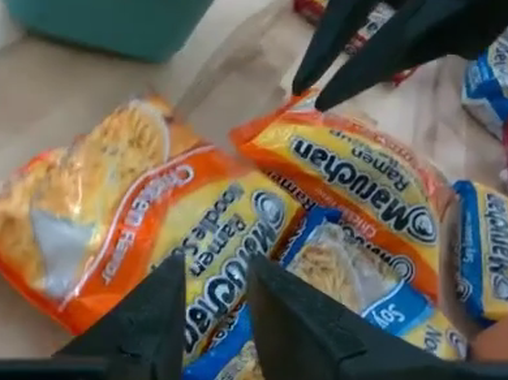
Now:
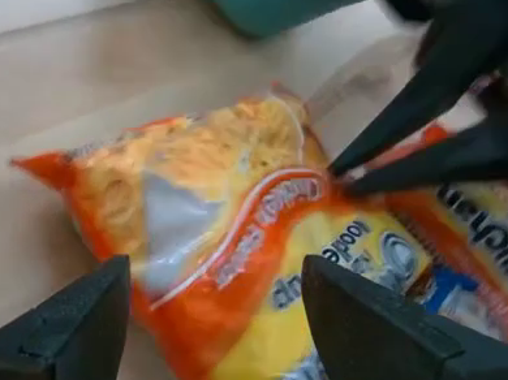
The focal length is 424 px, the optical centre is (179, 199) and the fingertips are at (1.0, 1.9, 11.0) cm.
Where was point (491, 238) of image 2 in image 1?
[343, 174]
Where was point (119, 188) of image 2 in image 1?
[12, 224]
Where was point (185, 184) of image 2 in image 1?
[63, 213]
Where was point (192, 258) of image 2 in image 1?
[81, 265]
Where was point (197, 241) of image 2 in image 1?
[82, 252]
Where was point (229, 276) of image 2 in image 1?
[113, 270]
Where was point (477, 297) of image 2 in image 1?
[342, 223]
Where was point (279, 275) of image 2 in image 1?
[153, 260]
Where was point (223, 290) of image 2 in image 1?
[109, 283]
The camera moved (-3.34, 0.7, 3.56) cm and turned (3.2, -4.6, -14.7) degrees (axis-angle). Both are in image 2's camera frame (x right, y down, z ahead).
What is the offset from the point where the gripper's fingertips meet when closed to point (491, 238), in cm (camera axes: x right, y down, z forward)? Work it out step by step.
Match in image 1: (343, 174)
Lens distortion: small
Without the rotation = (343, 174) rotated by (-3.2, 4.6, 14.7) degrees = (381, 245)
Parallax in x = 381 - 491 = -110 px
Pixels from centre = 381 - 179 = 202 px
Depth = (focal length * move right - pixels from centre * move ahead) / parallax = (424 * (-3.34) - 202 * 3.56) / (-110) = (-1416.16 - 719.12) / (-110) = -2135.28 / (-110) = 19.4 cm
Right of the camera ~ 14.5 cm
Down from the camera ~ 1.8 cm
Offset = (right, down, depth) - fingertips = (14.5, 1.8, 19.4) - (1.0, 1.9, 11.0) = (13.5, -0.1, 8.4) cm
Would closing now pinch that exact spot? no
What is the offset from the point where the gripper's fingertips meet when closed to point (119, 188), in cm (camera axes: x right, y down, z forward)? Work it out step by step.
Match in image 1: (12, 224)
Lens distortion: small
Without the rotation = (12, 224) rotated by (-3.2, 4.6, 14.7) degrees = (46, 209)
Parallax in x = 46 - 119 = -73 px
Pixels from centre = 46 - 179 = -133 px
Depth = (focal length * move right - pixels from centre * move ahead) / parallax = (424 * (-3.34) - (-133) * 3.56) / (-73) = (-1416.16 - (-473.48)) / (-73) = -942.68 / (-73) = 12.9 cm
Right of the camera = (x - centre x) * depth / focal length = (119 - 179) * 12.9 / 424 = -1.8 cm
Down from the camera = (y - centre y) * depth / focal length = (188 - 199) * 12.9 / 424 = -0.3 cm
Offset = (right, down, depth) - fingertips = (-1.8, -0.3, 12.9) - (1.0, 1.9, 11.0) = (-2.8, -2.2, 1.9) cm
Would closing now pinch that exact spot? no
